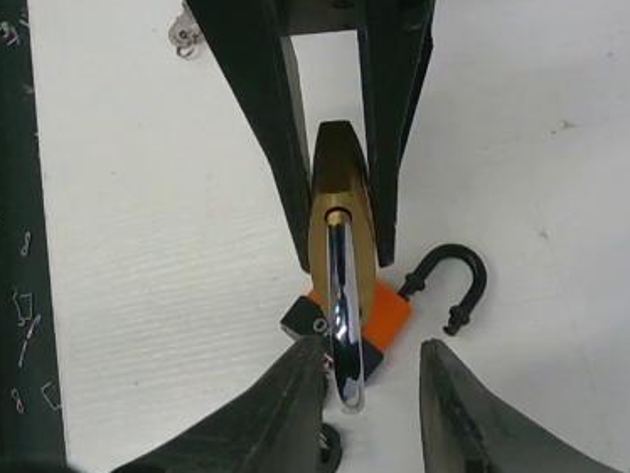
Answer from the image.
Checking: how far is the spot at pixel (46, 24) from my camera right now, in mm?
373mm
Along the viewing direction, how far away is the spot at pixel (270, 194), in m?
0.330m
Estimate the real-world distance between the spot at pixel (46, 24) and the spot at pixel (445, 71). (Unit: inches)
8.5in
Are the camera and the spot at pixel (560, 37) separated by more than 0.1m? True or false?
True
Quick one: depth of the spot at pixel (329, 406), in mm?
292mm
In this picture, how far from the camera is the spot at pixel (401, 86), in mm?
170mm
